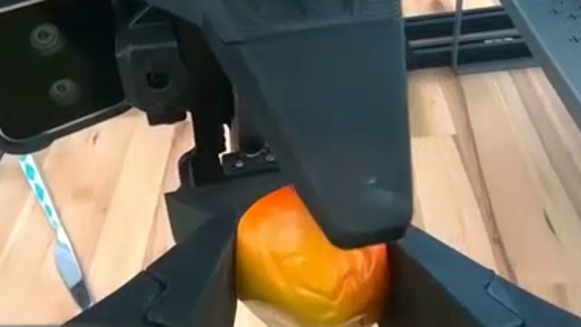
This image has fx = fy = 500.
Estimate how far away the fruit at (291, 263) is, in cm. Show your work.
Real span ≈ 2.8 cm
Opposite edges: (237, 230), (378, 316)
Apparent span = √((378 - 237)² + (316 - 230)²) = 165 px
Distance from the camera = focal length × real span / apparent span = 500 × 2.8 / 165 = 8.5 cm
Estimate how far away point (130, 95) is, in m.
0.144
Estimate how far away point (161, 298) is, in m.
0.066
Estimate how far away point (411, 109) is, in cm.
49.1
